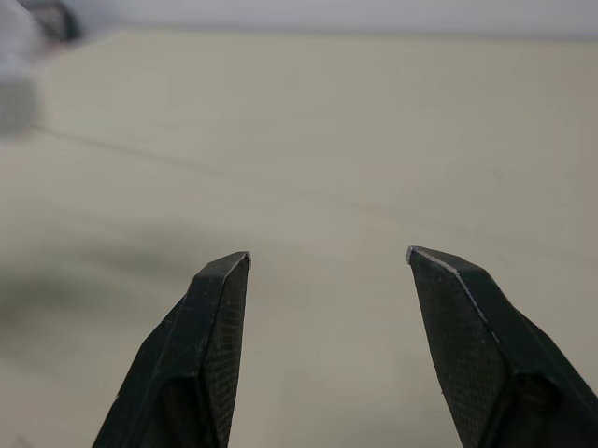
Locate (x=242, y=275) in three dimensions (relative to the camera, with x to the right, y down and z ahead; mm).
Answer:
(-14, 12, 90)

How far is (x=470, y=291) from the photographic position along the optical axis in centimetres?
6.9

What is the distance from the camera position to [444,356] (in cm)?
8.0

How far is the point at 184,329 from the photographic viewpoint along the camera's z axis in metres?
0.065

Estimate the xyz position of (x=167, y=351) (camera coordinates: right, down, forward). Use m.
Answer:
(-0.023, 0.021, 0.062)

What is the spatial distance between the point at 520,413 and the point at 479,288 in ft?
0.070

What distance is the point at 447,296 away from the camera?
0.254 feet

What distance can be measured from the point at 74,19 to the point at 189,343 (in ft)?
3.643

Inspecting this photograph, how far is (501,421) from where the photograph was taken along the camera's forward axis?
6.1 centimetres

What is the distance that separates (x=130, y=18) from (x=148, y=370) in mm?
981

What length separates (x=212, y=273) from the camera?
78mm

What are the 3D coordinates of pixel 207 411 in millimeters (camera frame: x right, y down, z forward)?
(-16, 32, 62)

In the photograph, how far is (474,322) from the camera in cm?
6.6

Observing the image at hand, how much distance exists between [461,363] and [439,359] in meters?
0.011

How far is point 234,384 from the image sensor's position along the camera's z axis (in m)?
0.077

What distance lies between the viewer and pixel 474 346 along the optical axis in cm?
6.7
